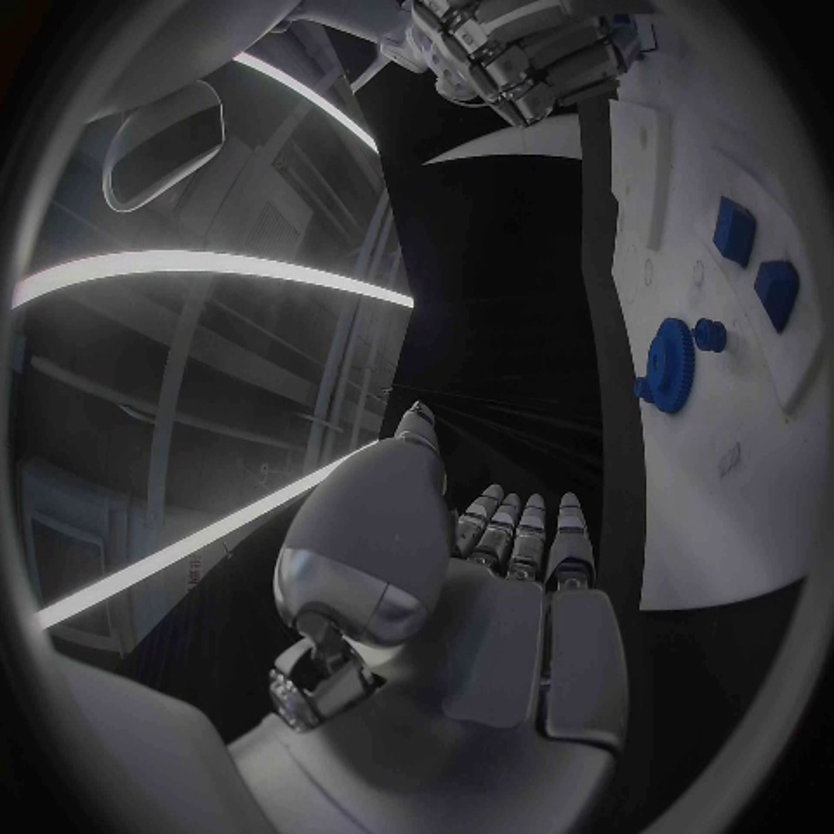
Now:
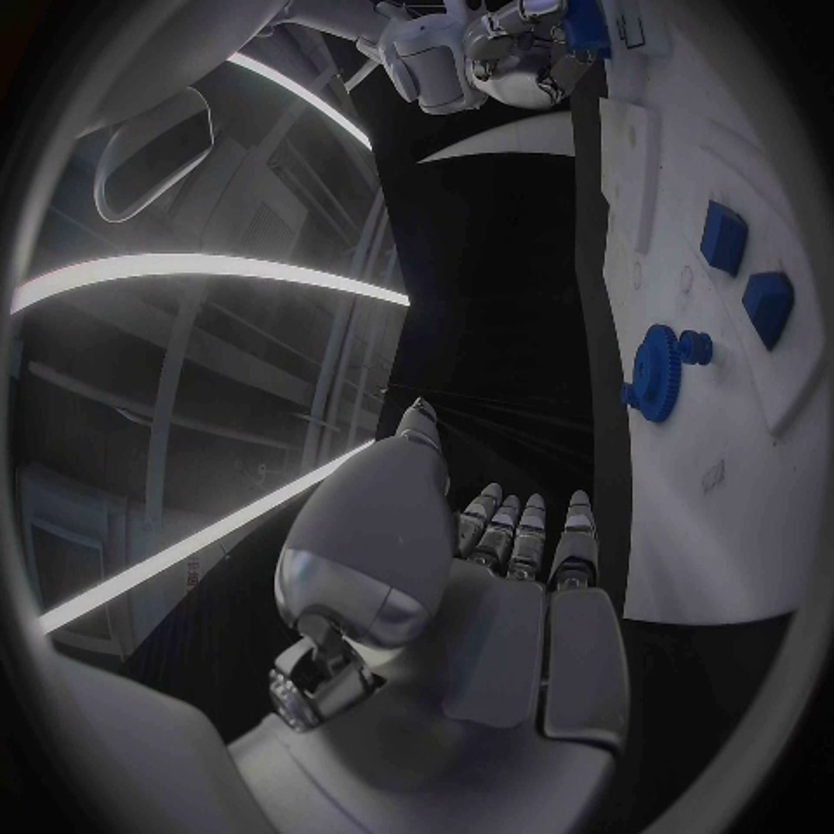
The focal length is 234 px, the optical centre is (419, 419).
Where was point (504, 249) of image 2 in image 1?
[509, 251]
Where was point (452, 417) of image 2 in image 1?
[456, 418]
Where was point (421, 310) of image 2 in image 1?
[425, 311]
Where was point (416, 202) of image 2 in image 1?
[421, 203]
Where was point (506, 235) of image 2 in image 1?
[511, 237]
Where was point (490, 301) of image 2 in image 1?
[495, 303]
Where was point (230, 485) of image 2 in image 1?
[232, 484]
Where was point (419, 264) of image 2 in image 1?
[424, 266]
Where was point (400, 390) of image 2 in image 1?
[404, 390]
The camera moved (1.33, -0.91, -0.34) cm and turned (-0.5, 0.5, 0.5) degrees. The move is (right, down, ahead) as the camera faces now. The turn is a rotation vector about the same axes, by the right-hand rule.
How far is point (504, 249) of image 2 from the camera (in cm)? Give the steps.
In image 1: (509, 251)
Lens distortion: too large to triangulate
Estimated depth ≈ 126.3 cm
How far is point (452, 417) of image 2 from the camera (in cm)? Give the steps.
In image 1: (456, 418)
Lens distortion: small
Corrected for the turn = (456, 418) rotated by (0.5, -0.5, -0.5) degrees = (454, 416)
Parallax in x = 454 - 452 = 2 px, too small to triangulate
Estimated depth ≈ 139.6 cm
